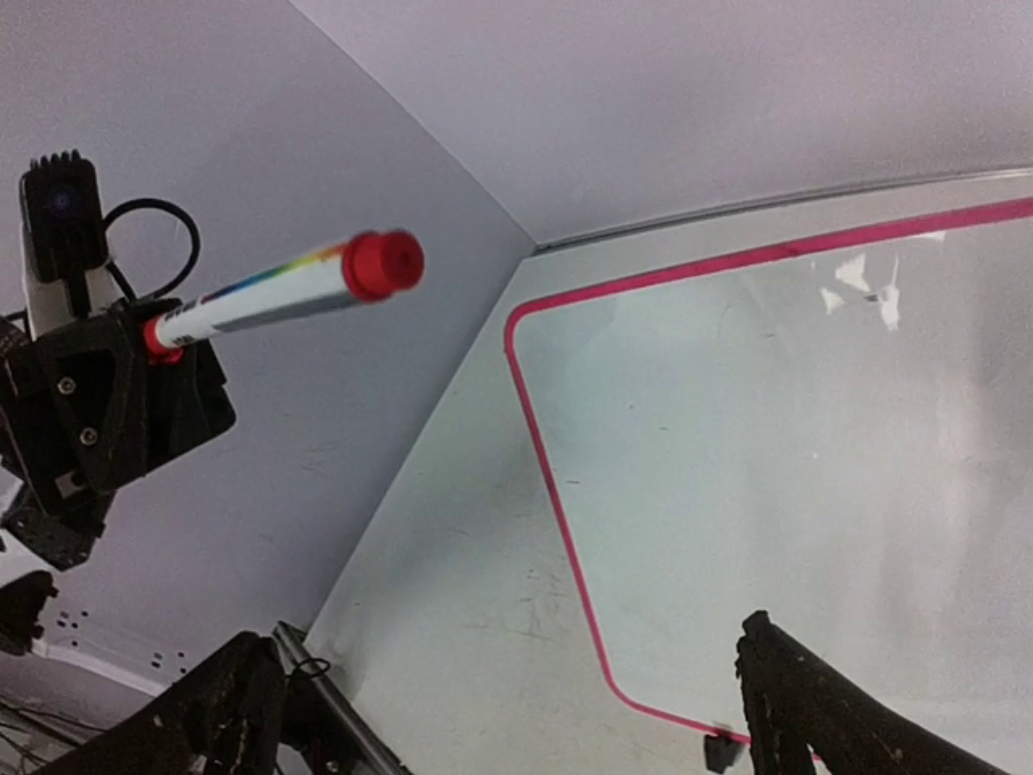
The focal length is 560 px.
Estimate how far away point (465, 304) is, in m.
0.909
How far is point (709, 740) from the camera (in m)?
0.279
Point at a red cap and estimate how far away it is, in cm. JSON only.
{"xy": [381, 265], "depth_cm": 7.8}
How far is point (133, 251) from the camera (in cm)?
58.7
